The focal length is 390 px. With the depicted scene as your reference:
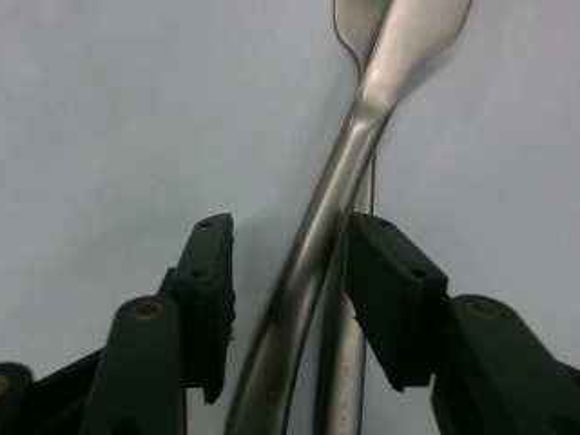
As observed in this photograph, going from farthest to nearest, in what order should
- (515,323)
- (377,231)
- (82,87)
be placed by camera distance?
(82,87) → (377,231) → (515,323)

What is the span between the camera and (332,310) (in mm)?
107

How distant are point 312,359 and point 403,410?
0.03m

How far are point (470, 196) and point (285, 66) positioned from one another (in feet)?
0.23

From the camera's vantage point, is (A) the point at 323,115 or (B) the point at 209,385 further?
(A) the point at 323,115

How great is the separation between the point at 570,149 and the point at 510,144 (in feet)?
0.07

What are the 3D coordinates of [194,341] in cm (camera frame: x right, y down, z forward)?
(-1.7, 2.3, 7.0)

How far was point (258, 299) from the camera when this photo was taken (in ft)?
0.39

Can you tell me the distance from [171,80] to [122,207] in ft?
0.14

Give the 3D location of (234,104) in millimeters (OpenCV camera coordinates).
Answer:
(-17, -34, 119)

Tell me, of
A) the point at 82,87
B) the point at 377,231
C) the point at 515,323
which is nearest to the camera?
the point at 515,323

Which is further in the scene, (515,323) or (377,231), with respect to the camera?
(377,231)

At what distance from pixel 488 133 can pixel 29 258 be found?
14.6 centimetres

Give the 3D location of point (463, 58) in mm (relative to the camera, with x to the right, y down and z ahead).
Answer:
(54, -50, 127)

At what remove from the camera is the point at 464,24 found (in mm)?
128

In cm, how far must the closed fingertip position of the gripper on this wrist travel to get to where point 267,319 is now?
2.5

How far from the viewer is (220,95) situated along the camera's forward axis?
0.388 feet

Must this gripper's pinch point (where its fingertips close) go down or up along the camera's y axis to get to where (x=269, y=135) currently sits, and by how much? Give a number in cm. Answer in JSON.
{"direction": "up", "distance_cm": 3.3}

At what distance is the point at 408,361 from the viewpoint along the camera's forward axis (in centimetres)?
7.5

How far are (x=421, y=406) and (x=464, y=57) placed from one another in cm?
11.1

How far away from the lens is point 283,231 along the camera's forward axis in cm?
12.1

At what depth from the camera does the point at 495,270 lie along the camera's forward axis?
0.13m

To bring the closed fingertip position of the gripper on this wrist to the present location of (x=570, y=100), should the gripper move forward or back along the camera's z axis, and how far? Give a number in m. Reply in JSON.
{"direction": "forward", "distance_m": 0.018}

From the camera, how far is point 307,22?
4.79 inches

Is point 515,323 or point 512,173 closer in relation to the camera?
point 515,323

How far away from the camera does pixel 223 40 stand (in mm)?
118

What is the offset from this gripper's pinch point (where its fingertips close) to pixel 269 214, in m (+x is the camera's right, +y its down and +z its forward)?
(-0.007, -0.008, 0.006)
